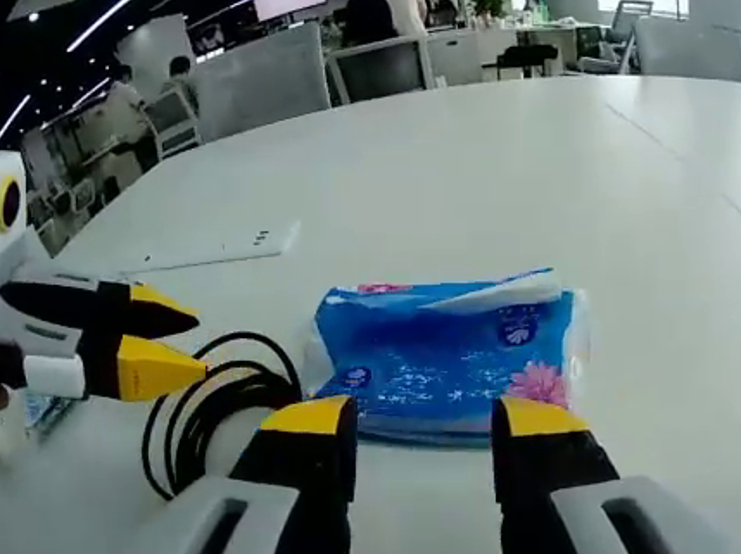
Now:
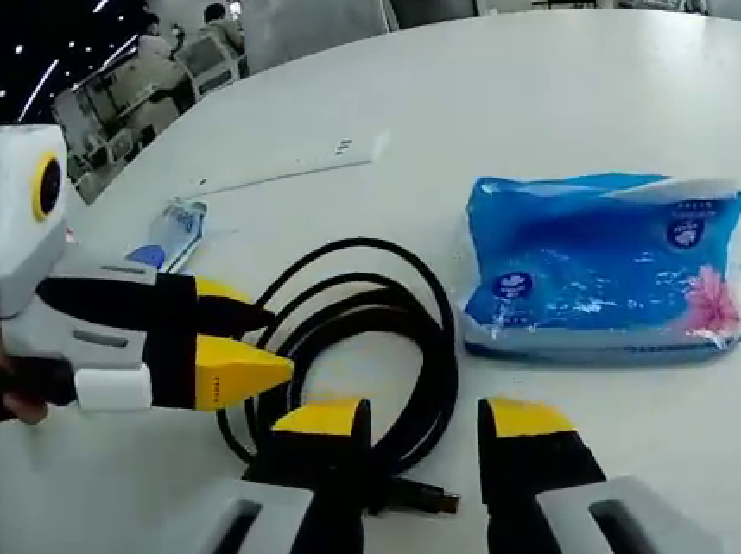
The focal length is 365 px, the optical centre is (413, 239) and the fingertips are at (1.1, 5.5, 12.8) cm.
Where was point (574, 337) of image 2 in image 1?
[398, 422]
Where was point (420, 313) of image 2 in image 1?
[289, 392]
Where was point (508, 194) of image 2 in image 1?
[348, 304]
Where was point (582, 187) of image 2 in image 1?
[417, 296]
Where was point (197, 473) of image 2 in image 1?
[131, 510]
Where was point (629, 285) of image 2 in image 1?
[452, 381]
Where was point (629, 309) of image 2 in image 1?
[449, 401]
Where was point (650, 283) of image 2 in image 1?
[472, 380]
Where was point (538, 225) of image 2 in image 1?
[373, 329]
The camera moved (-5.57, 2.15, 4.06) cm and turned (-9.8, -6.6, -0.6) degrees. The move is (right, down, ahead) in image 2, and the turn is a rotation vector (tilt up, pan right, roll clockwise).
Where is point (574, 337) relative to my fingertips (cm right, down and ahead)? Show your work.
Same point in image 1: (398, 422)
Lens distortion: too large to triangulate
Depth by eye: about 14.0 cm
Right of the camera: about 6.8 cm
Down from the camera: about 4.2 cm
From the fingertips = (right, down, depth) - fingertips = (6.8, 4.2, 14.0) - (1.1, 5.5, 12.8) = (5.7, -1.3, 1.2) cm
Between the fingers? no
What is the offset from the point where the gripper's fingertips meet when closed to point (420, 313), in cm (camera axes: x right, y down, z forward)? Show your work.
Same point in image 1: (289, 392)
Lens distortion: too large to triangulate
Depth by eye: about 17.8 cm
Right of the camera = (x - centre x) * depth / focal length = (420 - 413) * 17.8 / 365 = 0.3 cm
Down from the camera = (y - centre y) * depth / focal length = (313 - 239) * 17.8 / 365 = 3.6 cm
From the fingertips = (right, down, depth) - fingertips = (0.3, 3.6, 17.8) - (1.1, 5.5, 12.8) = (-0.8, -1.9, 5.0) cm
Between the fingers? no
